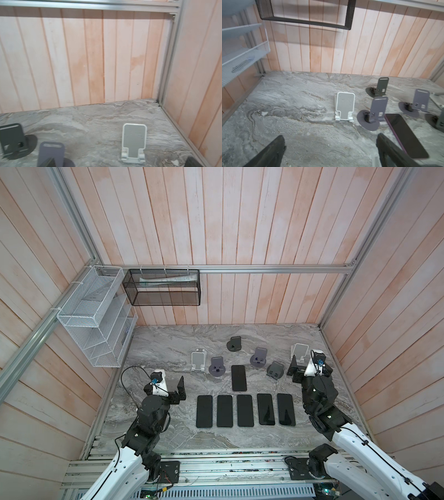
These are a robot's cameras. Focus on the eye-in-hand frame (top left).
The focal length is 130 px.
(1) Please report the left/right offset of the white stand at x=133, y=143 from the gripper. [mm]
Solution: It's 44mm to the right.
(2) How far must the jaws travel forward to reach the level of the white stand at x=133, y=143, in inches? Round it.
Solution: About 8in.
